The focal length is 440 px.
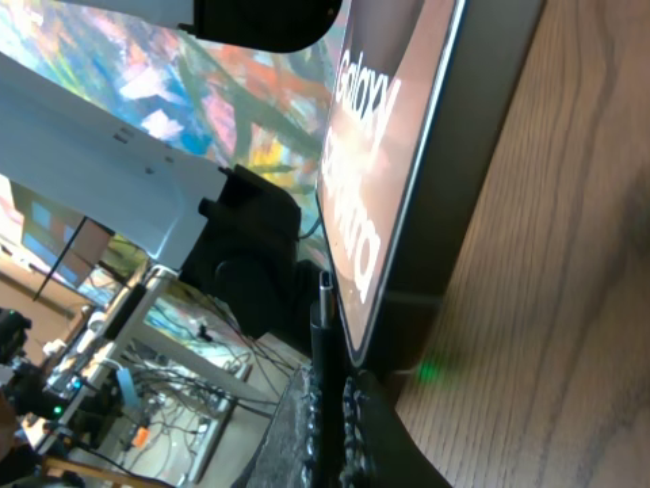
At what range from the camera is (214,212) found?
0.880ft

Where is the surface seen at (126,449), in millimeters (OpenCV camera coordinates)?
(-1441, 1491, 3159)

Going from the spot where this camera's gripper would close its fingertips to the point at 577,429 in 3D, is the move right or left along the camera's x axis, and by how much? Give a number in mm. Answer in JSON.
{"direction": "right", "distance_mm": 116}

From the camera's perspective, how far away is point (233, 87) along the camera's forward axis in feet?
3.272

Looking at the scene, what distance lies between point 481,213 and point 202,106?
90.0 cm

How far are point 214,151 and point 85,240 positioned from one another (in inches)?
40.12

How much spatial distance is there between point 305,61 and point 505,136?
60.0 centimetres

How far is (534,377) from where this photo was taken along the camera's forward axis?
0.231 metres

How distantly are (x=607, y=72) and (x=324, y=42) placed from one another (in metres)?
0.605

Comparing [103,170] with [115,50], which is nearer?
[103,170]

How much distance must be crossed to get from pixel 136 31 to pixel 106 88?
0.790 ft

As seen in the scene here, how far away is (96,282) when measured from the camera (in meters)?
2.175

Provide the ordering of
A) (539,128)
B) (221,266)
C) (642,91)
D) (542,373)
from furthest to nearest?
(539,128) → (642,91) → (221,266) → (542,373)

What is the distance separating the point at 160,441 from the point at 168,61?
2.555 metres

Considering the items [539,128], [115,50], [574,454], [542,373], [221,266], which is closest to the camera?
[574,454]

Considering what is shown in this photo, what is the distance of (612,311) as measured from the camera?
21.9cm

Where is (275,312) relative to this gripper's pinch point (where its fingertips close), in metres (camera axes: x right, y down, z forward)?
(-0.032, 0.011, 0.198)

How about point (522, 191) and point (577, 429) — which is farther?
point (522, 191)

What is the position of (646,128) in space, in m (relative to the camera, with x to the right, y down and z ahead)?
(0.199, -0.072, 0.271)

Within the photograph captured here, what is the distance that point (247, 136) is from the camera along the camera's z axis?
1099 mm

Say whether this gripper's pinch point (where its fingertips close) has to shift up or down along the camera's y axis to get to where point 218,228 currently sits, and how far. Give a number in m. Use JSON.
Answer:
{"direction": "up", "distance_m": 0.044}

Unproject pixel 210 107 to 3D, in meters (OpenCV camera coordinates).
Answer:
(-0.281, -0.334, 1.071)

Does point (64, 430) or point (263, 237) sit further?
point (64, 430)

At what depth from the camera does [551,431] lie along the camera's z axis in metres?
0.208

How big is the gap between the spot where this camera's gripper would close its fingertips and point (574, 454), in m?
0.161

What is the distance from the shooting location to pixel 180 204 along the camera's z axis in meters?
0.260

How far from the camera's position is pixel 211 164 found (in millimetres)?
282
